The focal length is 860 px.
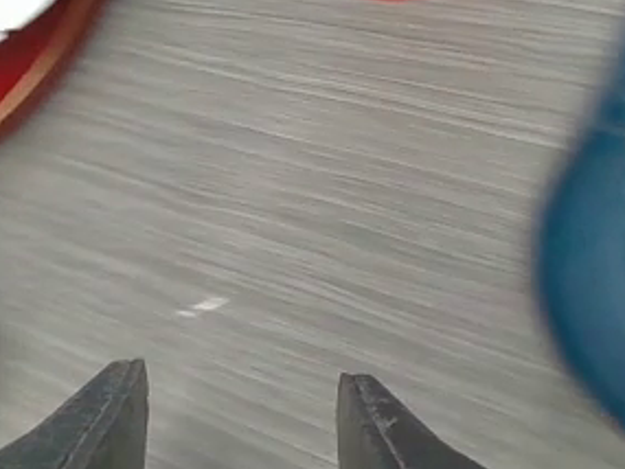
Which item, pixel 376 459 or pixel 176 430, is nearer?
pixel 376 459

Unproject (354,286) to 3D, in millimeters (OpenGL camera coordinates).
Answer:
(18, -23, -387)

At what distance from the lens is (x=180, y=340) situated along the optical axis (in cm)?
41.1

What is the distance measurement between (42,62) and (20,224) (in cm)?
8.8

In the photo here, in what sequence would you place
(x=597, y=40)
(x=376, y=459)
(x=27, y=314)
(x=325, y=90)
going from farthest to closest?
(x=27, y=314) > (x=325, y=90) > (x=597, y=40) > (x=376, y=459)

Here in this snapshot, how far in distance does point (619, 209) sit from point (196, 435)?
0.209 m

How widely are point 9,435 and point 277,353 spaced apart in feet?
0.509

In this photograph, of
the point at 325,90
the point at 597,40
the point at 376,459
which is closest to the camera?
the point at 376,459

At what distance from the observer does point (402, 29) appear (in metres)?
0.412

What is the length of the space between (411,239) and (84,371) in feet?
0.582

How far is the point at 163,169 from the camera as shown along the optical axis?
439 mm

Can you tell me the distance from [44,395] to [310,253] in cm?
15.9

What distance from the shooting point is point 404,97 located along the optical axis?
40.2 centimetres

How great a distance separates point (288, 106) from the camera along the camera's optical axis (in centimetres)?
42.3

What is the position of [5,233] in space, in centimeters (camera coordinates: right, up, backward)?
(-17.0, 0.1, -46.6)

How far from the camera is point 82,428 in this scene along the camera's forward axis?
0.358ft

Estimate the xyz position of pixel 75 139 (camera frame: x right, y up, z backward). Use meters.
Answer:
(-0.129, 0.052, -0.464)

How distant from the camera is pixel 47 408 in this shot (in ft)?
1.406

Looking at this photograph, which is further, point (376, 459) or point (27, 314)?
point (27, 314)

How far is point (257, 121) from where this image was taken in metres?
0.427

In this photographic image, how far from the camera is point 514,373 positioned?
35.4 centimetres

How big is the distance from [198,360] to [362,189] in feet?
0.366
